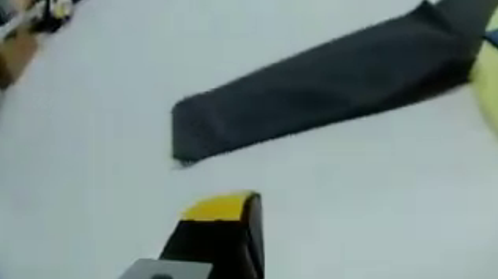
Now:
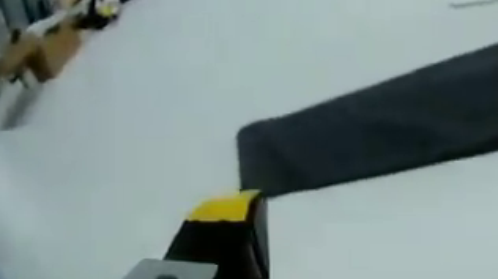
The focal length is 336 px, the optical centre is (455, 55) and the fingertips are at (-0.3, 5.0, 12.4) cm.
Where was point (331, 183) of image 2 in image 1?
[248, 144]
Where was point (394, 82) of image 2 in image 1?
[309, 53]
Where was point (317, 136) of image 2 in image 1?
[239, 105]
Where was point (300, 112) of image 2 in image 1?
[225, 85]
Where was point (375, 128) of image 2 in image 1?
[289, 94]
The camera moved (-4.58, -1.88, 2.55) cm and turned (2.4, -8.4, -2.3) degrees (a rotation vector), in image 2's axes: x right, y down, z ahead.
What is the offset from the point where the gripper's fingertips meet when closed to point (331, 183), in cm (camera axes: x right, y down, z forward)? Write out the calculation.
In image 1: (248, 144)
Lens distortion: large, but it has little effect on this depth
Without the rotation = (248, 144) rotated by (-2.4, 8.4, 2.3) degrees = (306, 145)
Parallax in y = 145 - 183 = -38 px
Pixels from centre = 145 - 55 = 90 px
Depth = (focal length * move down - pixels from centre * move ahead) / parallax = (336 * (-1.88) - 90 * 2.55) / (-38) = (-631.68 - 229.5) / (-38) = -861.18 / (-38) = 22.7 cm
Right of the camera ≈ -9.3 cm
Down from the camera ≈ 9.6 cm
Offset = (right, down, depth) - fingertips = (-9.3, 9.6, 22.7) - (-0.3, 5.0, 12.4) = (-9.0, 4.6, 10.3) cm
Between the fingers? no
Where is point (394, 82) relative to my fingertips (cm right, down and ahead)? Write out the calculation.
In image 1: (309, 53)
Lens distortion: too large to triangulate
Depth by eye ≈ 32.2 cm
Right of the camera = (x - centre x) * depth / focal length = (394 - 455) * 32.2 / 336 = -5.8 cm
Down from the camera = (y - centre y) * depth / focal length = (82 - 55) * 32.2 / 336 = 2.6 cm
Offset = (right, down, depth) - fingertips = (-5.8, 2.6, 32.2) - (-0.3, 5.0, 12.4) = (-5.5, -2.4, 19.8) cm
Between the fingers? no
